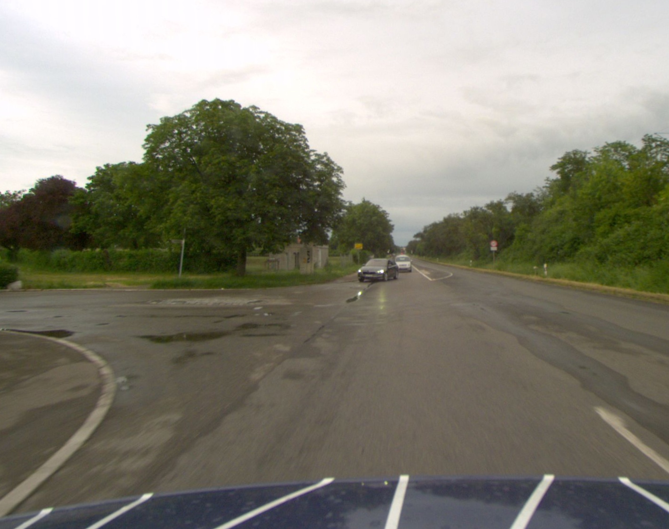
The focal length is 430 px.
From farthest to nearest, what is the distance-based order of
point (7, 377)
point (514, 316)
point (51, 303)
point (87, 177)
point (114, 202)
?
1. point (87, 177)
2. point (114, 202)
3. point (51, 303)
4. point (514, 316)
5. point (7, 377)

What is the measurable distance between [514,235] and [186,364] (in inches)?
1925

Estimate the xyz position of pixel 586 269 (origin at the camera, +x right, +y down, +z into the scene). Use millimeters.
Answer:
(14852, 328, 22897)

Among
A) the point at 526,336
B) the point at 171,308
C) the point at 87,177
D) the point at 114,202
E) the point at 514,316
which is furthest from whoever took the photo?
the point at 87,177

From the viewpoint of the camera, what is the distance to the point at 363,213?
65061 mm

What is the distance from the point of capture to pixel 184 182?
915 inches

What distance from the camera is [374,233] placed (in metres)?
64.5

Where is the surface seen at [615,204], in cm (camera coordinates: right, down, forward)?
(1867, -398, 2559)

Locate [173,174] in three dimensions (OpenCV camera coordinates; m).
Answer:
(-7.79, -4.55, 23.30)

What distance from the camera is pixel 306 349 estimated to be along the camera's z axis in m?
8.14

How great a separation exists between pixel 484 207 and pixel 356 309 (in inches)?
1713

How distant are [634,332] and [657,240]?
46.1ft

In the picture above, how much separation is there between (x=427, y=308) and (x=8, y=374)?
9.92 metres

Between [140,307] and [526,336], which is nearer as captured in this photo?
[526,336]

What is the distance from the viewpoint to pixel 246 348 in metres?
8.34

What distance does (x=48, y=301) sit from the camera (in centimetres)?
1724

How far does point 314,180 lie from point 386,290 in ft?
25.2

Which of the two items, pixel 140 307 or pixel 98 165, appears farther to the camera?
pixel 98 165

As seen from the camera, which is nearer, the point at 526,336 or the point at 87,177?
the point at 526,336

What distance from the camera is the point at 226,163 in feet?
71.9

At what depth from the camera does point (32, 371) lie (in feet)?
23.8

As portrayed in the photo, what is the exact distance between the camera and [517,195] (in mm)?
52865

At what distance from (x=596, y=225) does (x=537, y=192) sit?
27284 millimetres
